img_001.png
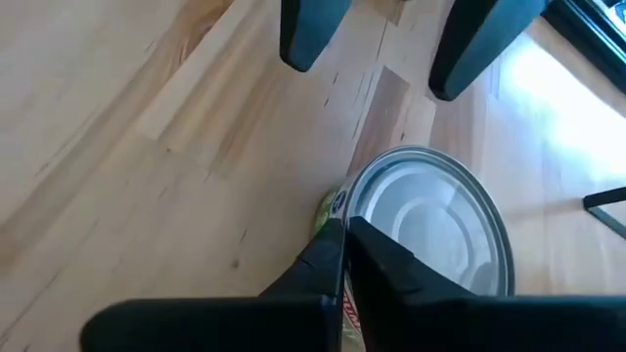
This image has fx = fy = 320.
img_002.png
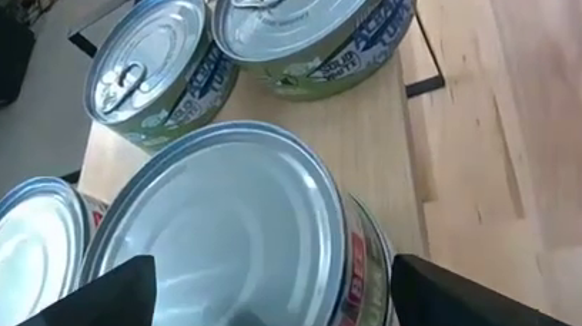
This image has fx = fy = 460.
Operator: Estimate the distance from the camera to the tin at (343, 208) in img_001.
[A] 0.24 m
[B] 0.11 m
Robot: [B]
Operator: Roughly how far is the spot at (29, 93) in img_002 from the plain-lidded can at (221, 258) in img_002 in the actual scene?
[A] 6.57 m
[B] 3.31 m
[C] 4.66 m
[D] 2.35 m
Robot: [B]
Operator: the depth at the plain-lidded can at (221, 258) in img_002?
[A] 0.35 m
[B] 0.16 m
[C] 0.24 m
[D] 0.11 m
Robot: [D]
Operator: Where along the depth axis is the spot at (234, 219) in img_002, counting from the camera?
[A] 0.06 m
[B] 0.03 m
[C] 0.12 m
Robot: [C]
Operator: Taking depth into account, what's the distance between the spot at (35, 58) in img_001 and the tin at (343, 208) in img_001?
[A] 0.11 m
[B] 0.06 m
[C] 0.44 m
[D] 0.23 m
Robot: [A]
